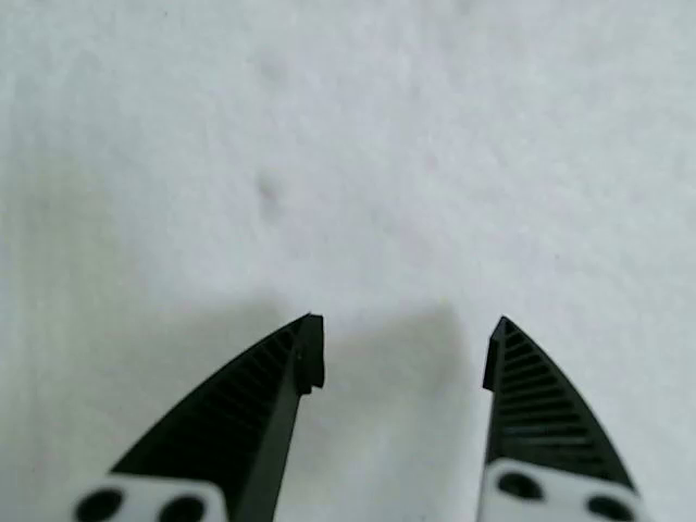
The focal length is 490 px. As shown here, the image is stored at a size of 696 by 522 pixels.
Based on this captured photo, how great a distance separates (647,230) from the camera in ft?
0.436

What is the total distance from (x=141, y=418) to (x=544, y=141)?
14.0cm

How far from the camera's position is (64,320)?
0.150m

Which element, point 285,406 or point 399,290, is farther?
point 399,290

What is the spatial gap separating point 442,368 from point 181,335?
7.6 centimetres

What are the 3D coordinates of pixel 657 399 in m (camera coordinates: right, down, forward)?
(0.080, 0.036, 0.128)

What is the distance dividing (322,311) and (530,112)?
0.082 meters

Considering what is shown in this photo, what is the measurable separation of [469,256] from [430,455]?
5.5 centimetres

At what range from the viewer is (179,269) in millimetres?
147

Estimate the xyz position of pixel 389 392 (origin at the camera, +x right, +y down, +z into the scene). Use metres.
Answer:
(0.012, 0.036, 0.136)

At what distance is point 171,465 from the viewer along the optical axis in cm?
8.0

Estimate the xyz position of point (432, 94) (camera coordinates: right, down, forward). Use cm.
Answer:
(2.5, -4.9, 14.4)

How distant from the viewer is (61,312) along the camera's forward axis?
0.493 ft

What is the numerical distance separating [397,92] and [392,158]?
20 mm

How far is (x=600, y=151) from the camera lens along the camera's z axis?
137 mm

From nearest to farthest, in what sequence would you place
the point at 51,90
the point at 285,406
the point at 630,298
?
the point at 285,406, the point at 630,298, the point at 51,90

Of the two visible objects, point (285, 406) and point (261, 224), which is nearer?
point (285, 406)

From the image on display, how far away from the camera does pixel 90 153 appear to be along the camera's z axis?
155 millimetres

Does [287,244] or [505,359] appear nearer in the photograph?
[505,359]

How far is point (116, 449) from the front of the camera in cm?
14.4

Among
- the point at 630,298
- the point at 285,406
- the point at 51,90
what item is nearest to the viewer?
the point at 285,406

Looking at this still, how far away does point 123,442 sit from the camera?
5.65 inches

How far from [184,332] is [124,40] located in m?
0.096
